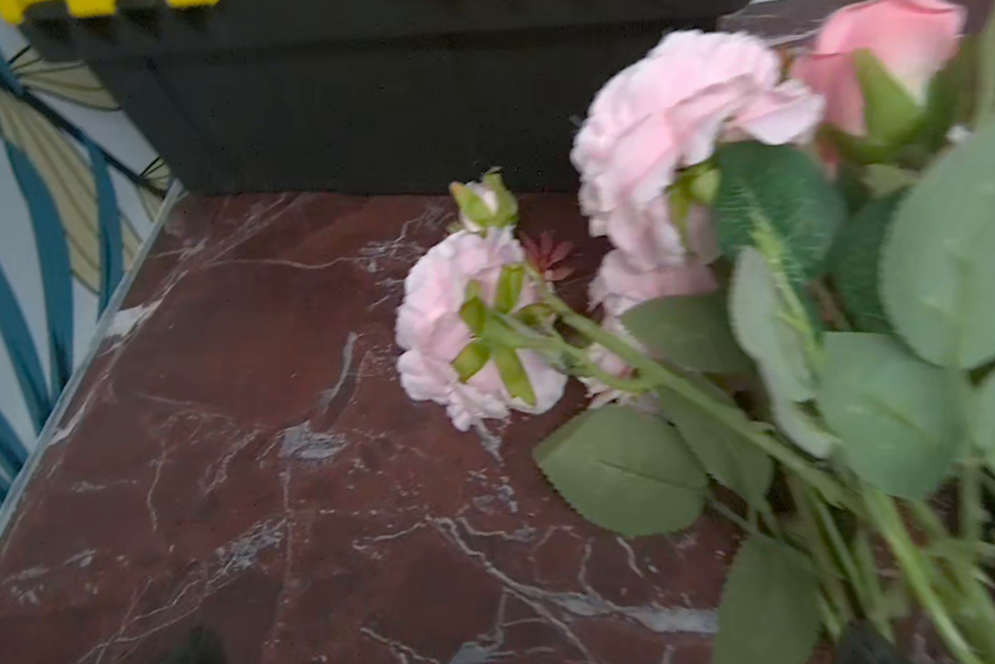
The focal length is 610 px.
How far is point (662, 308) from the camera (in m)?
0.219
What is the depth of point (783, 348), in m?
0.159
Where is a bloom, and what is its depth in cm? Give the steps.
Pixel: (905, 27)
Opposite edges: (853, 4), (918, 100)
Span in pixels = √((918 - 853)² + (100 - 4)²) = 116 px
Actual span ≈ 4.2 cm
Depth = focal length × actual span / span in pixels = 610 × 4.2 / 116 = 22.1 cm
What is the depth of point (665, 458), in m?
0.229
